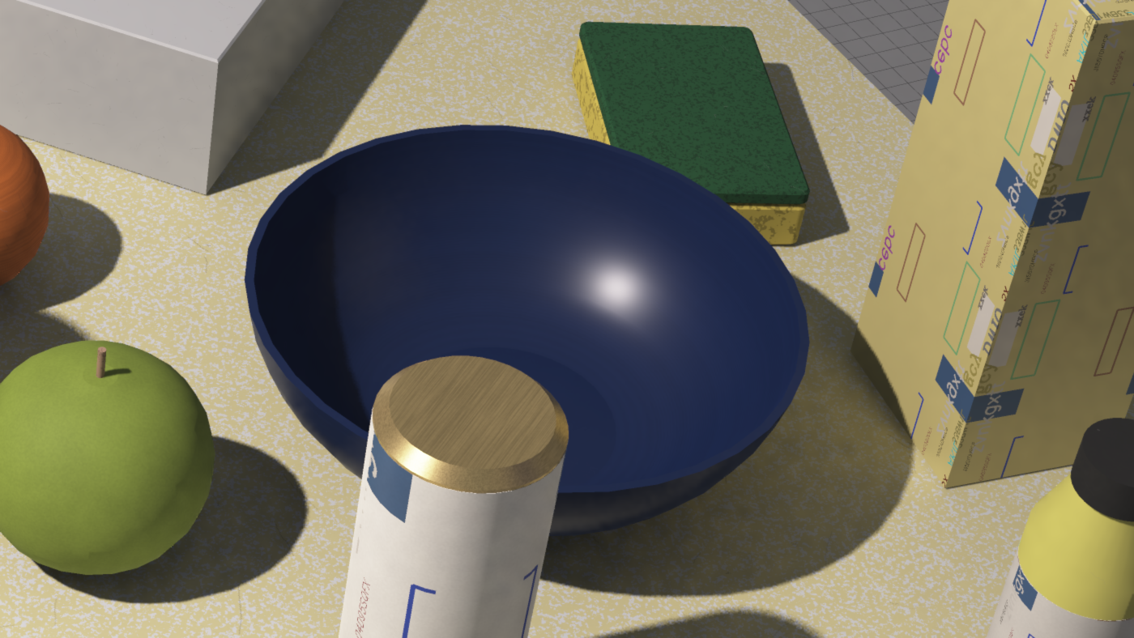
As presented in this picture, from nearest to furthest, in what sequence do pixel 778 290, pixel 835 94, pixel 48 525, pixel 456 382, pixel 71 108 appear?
pixel 456 382, pixel 48 525, pixel 778 290, pixel 71 108, pixel 835 94

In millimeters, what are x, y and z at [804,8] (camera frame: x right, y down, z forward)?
(231, -302, 2863)

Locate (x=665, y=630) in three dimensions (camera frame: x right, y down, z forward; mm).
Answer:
(31, 98, 923)

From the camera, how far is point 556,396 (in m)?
0.99

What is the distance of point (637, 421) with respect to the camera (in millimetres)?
989

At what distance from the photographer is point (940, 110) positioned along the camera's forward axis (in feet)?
3.15

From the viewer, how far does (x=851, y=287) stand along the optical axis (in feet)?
3.52

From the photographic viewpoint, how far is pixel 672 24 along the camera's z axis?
3.737 feet

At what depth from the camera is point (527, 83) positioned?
3.737 ft

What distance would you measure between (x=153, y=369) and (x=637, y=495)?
15.1 cm

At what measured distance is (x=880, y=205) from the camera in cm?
111.3

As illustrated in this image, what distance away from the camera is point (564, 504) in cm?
88.4

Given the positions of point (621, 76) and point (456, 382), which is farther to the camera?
point (621, 76)

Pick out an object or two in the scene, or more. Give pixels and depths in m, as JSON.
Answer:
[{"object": "bowl", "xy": [539, 295], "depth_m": 1.022}]

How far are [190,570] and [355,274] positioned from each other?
0.442ft

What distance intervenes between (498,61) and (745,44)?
96 mm

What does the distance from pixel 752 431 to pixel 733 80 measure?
0.24m

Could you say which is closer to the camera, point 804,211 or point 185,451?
point 185,451
